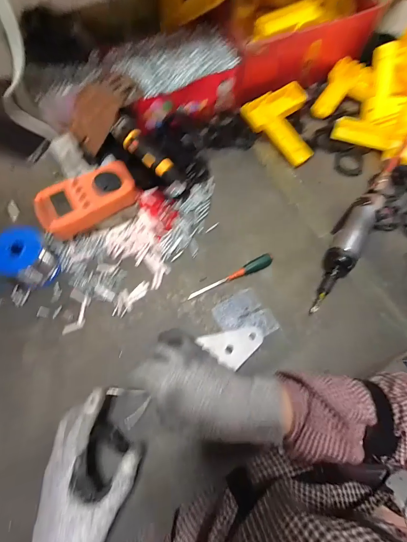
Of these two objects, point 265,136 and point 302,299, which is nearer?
point 302,299

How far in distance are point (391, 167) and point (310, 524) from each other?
1.635 feet

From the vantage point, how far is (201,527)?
41.2 centimetres

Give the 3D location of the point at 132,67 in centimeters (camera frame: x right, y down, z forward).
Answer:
(-11.7, -33.6, 44.0)

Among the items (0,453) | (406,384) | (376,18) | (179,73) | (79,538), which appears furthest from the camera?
(376,18)

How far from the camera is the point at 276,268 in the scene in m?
0.409

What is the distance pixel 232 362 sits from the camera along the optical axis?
1.126 feet

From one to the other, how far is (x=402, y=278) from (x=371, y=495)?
0.975 ft

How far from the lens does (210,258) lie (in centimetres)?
41.5

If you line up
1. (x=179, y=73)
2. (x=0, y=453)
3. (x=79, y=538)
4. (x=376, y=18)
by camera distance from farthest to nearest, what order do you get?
(x=376, y=18), (x=179, y=73), (x=0, y=453), (x=79, y=538)

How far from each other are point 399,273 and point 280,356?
224 mm

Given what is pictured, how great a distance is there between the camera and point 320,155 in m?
0.490

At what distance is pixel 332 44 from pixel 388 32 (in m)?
0.160

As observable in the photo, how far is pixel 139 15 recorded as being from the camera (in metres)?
0.502

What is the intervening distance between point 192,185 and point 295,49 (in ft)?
1.061

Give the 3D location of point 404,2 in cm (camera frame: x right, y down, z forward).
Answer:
(37.7, -50.5, 49.7)

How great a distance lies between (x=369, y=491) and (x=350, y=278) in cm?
28.5

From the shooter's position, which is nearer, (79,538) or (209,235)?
(79,538)

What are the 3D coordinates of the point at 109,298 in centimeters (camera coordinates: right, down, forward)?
(-13.2, 3.8, 38.5)

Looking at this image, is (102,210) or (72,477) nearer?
(72,477)

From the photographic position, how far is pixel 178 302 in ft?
1.285

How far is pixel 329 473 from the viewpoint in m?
0.357

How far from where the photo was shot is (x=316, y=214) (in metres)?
0.445
